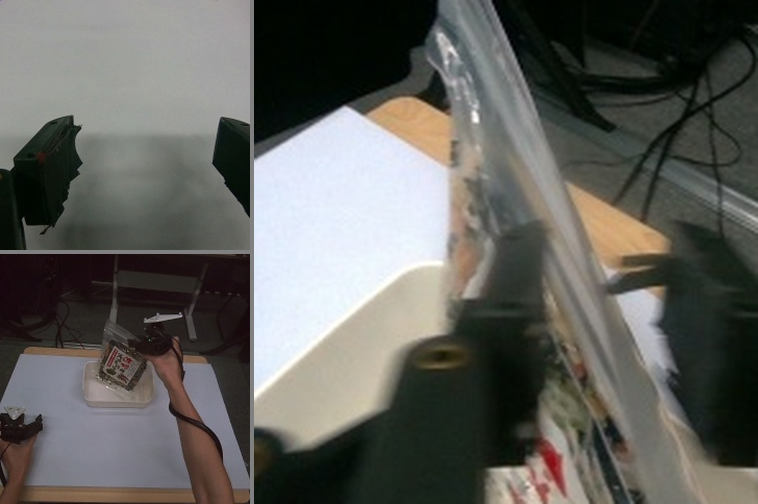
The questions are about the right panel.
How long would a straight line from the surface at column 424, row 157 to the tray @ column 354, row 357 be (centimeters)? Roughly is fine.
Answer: 24 centimeters
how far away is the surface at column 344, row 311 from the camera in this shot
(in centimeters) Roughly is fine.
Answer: 40 centimeters
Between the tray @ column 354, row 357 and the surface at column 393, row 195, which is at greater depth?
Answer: the surface at column 393, row 195
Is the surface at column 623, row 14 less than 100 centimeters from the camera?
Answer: no
